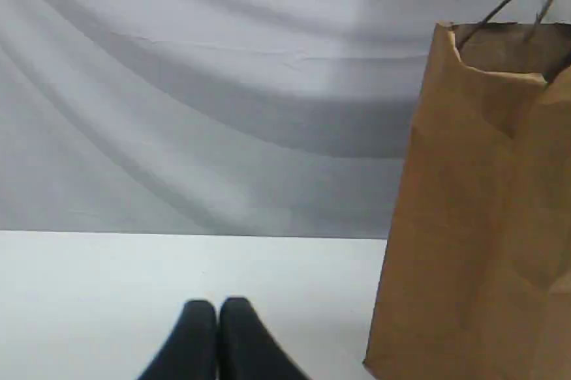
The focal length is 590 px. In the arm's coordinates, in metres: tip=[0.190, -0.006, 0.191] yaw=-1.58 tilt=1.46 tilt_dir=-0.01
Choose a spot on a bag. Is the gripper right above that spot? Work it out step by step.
Bag: at (508, 261)
Where the gripper would land: below the image
Error right in the image ≈ 0.169 m
Error up in the image ≈ 0.179 m
Image right, in the arm's axes = (cos(yaw), sin(yaw)) = (cos(-1.58), sin(-1.58)) = (-0.009, -1.000)
Image up, in the arm's axes = (-sin(yaw), cos(yaw)) = (1.000, -0.009)
Move = error right * image right + error up * image up = 0.169 * (-0.009, -1.000) + 0.179 * (1.000, -0.009) = (0.177, -0.171) m
Target = tip + move = (0.190, -0.006) + (0.177, -0.171) = (0.367, -0.177) m
Distance to move = sqrt(0.177^2 + (-0.171)^2) = 0.246 m
Lined up (within 0.02 m)? 0.246 >= 0.02, so no
